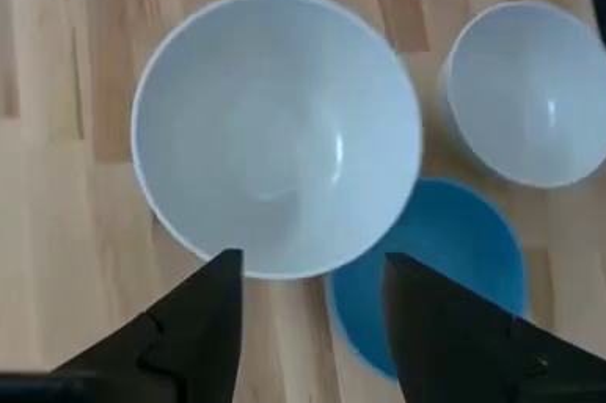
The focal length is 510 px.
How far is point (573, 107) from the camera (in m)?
0.43
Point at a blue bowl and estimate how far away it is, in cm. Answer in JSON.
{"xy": [451, 231], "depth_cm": 41.2}
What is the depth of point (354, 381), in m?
0.41
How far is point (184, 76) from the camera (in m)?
0.27
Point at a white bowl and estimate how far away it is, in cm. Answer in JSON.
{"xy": [277, 118], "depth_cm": 31.2}
